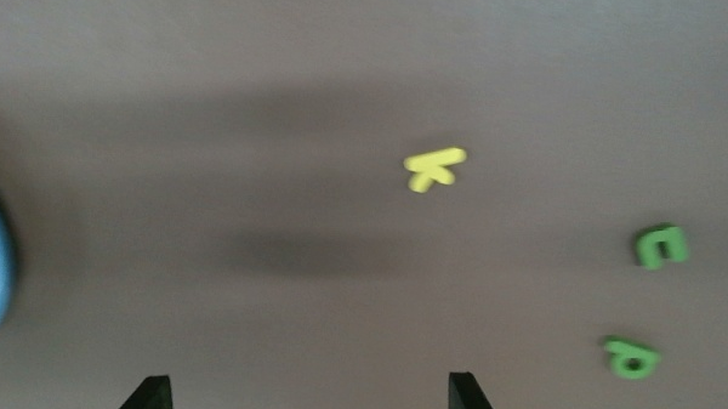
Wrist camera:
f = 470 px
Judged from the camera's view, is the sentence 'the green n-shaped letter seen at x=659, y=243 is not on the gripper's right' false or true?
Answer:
false
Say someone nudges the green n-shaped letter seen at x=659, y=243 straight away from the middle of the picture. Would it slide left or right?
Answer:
right
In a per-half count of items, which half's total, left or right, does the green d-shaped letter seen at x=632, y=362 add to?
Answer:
right
